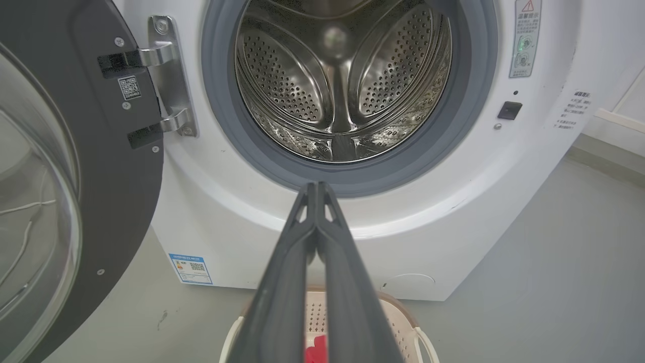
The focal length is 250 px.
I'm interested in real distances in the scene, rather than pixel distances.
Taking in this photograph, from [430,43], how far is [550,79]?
0.42 metres

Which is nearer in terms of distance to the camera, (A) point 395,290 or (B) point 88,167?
(B) point 88,167

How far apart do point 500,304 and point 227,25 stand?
2.651 ft

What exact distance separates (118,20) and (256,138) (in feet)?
0.67

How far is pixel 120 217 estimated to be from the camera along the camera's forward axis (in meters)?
0.28

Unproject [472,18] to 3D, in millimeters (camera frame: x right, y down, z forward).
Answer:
(156, -161, 249)

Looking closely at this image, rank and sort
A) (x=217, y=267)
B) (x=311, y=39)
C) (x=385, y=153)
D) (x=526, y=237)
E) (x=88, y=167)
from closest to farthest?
(x=88, y=167) < (x=385, y=153) < (x=217, y=267) < (x=311, y=39) < (x=526, y=237)

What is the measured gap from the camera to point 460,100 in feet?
1.01

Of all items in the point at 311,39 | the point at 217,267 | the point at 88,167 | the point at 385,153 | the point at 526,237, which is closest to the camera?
the point at 88,167

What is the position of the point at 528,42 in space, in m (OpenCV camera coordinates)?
(0.227, -0.144, 0.261)

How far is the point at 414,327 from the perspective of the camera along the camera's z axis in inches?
16.09

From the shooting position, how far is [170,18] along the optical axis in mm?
259

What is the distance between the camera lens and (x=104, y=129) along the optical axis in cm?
23.5

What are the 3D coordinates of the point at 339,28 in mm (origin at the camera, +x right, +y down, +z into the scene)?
(45, -357, 607)

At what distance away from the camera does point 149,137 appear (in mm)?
285

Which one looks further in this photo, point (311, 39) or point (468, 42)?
point (311, 39)

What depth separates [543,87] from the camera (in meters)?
0.28

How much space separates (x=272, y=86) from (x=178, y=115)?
17.29 inches

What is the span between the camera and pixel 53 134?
20.1cm

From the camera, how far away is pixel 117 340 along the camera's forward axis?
0.49 meters

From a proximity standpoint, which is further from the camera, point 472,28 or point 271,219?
point 271,219

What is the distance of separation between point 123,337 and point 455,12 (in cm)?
79.7

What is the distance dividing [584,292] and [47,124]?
110.4 centimetres
